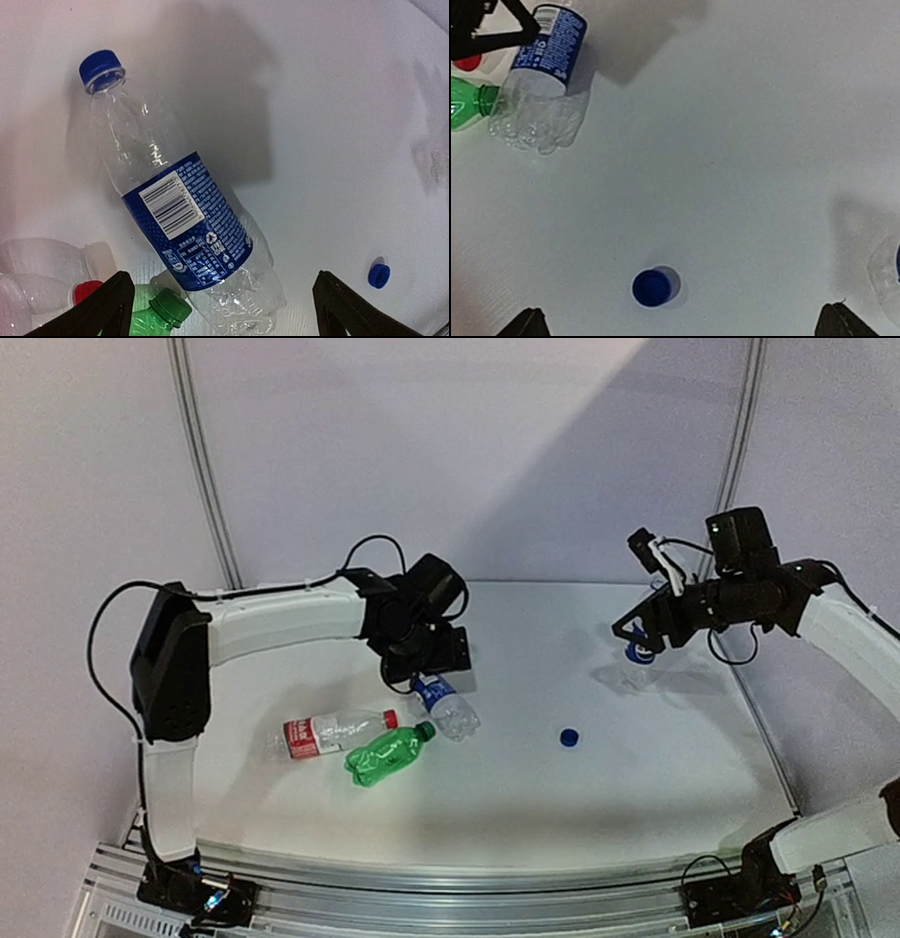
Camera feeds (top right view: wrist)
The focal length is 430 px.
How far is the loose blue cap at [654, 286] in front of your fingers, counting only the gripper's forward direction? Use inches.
7
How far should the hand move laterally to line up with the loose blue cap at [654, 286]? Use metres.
0.02 left
